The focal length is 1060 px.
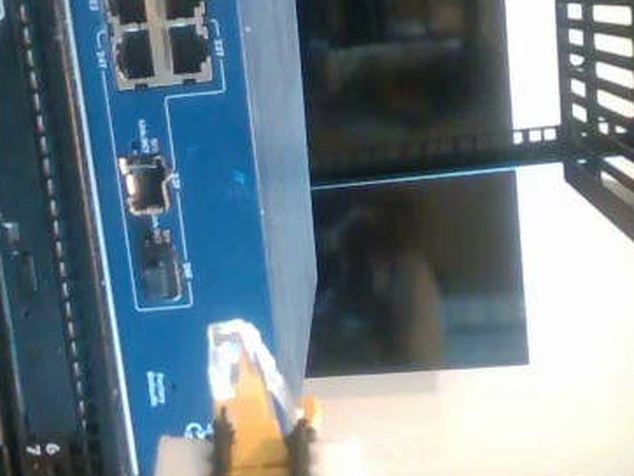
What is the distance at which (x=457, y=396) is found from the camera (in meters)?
3.035

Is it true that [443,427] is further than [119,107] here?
Yes

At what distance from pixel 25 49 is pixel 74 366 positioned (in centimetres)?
8.4

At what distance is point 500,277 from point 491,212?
0.594 feet

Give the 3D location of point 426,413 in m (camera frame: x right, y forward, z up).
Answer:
(0.311, 3.064, -0.502)

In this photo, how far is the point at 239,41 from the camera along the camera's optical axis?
27.2 cm

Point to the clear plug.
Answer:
[235, 363]

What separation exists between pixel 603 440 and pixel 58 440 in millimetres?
2927

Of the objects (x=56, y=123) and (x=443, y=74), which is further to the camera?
(x=443, y=74)

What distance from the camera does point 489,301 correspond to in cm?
293.6

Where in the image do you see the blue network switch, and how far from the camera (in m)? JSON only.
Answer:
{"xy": [207, 112], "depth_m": 0.277}

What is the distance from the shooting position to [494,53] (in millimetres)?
2747

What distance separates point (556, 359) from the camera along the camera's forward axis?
9.777 ft

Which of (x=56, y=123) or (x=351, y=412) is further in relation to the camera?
(x=351, y=412)

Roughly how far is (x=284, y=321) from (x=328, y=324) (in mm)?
2640

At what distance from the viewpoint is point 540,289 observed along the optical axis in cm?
291.4

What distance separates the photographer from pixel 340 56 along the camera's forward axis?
107.93 inches

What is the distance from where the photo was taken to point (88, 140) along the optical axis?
0.277 metres

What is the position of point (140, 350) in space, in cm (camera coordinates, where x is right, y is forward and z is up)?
(-4.8, 29.1, -3.1)
